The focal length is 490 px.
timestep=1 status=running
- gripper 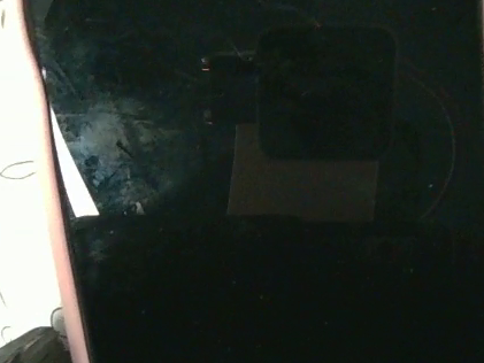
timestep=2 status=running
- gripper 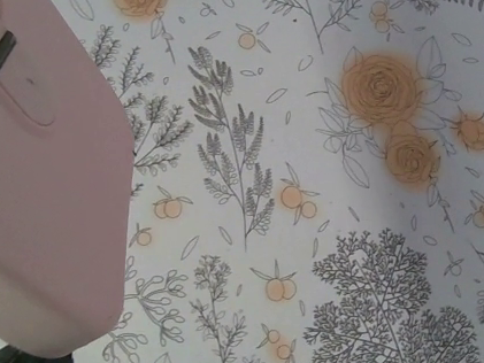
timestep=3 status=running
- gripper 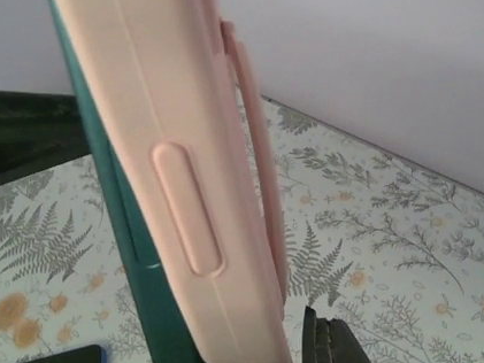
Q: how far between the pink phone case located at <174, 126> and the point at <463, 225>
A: 459 millimetres
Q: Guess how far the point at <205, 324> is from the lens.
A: 65 millimetres
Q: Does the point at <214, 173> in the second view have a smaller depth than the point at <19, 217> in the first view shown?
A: no
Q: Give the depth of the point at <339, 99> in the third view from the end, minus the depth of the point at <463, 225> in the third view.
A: -367 millimetres
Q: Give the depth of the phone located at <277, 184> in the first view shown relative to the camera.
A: 88 millimetres
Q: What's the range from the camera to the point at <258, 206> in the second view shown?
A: 254 millimetres
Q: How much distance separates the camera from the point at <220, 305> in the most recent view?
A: 63 millimetres
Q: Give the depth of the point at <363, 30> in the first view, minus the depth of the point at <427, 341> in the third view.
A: -315 millimetres
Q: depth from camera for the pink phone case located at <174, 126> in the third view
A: 50 millimetres
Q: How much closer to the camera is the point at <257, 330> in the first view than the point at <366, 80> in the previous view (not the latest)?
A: 173 millimetres
